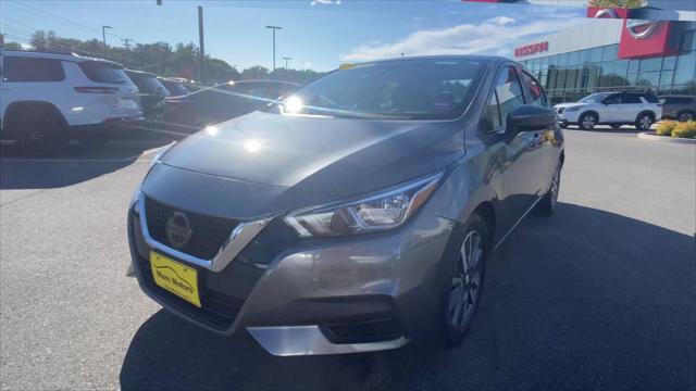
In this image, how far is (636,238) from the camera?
13.7 ft

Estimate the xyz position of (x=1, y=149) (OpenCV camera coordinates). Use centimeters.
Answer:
(-731, -98, 879)

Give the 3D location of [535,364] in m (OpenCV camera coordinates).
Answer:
(0.99, 0.90, 2.21)

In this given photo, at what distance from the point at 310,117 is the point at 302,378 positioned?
157cm

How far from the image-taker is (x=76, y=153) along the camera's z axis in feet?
27.6

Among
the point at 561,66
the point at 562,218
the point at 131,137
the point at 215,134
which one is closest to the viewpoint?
the point at 215,134

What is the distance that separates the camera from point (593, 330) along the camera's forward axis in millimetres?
2531

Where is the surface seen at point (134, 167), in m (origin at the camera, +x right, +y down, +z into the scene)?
(-3.64, -0.47, 7.09)

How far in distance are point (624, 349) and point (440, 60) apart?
227cm

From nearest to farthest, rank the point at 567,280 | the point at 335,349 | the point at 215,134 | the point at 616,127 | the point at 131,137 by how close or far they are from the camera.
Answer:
the point at 335,349, the point at 215,134, the point at 567,280, the point at 131,137, the point at 616,127

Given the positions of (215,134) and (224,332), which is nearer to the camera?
(224,332)

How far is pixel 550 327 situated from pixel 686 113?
24157 millimetres

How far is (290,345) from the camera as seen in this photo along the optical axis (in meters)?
1.73

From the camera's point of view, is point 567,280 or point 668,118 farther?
point 668,118

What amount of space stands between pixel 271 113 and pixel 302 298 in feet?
5.90

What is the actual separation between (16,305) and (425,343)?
8.51 ft

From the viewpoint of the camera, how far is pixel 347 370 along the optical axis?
2098 mm

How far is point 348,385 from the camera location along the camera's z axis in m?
2.02

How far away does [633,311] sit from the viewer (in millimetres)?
2775

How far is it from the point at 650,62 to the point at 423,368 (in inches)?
1321

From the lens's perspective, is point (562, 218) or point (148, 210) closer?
point (148, 210)

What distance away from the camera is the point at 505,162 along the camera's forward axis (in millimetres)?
2695

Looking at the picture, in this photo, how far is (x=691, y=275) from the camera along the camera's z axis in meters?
3.37
